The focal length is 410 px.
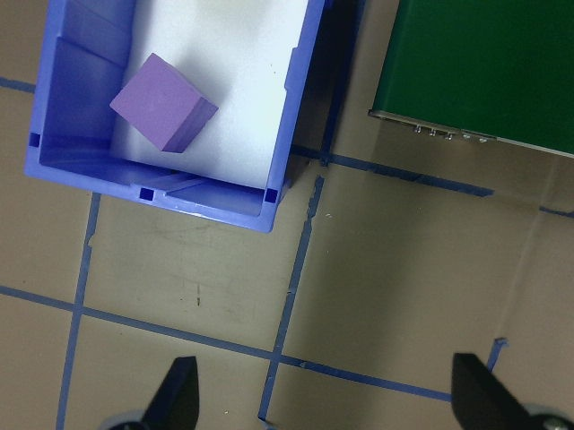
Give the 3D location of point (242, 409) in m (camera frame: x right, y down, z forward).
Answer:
(-0.057, 0.231, 0.492)

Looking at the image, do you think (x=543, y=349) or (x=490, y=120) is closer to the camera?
(x=490, y=120)

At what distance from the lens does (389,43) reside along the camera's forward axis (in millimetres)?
366

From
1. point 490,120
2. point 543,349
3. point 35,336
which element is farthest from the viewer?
point 35,336

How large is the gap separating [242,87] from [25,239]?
312 mm

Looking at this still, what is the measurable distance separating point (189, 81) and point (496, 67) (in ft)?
0.879

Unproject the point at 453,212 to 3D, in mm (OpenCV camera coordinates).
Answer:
(173, -3, 442)

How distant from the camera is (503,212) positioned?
438mm

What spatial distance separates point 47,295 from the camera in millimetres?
489

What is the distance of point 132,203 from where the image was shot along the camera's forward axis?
0.465m

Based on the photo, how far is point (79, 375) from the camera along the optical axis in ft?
1.645

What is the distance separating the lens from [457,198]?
439mm

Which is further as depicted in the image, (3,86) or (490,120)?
(3,86)

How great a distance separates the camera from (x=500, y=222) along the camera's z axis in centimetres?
43.9

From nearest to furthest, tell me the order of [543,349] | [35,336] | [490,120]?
[490,120], [543,349], [35,336]

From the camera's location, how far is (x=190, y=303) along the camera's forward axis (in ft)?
1.566

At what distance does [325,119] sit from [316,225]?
4.47 inches

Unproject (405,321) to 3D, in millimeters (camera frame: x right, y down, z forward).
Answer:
(128, 118, 462)

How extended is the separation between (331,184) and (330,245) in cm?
6.7

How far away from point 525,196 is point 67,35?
0.449 metres

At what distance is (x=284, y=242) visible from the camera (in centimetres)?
45.9

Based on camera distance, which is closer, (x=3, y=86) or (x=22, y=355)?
(x=3, y=86)

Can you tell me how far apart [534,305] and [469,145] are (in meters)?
0.189
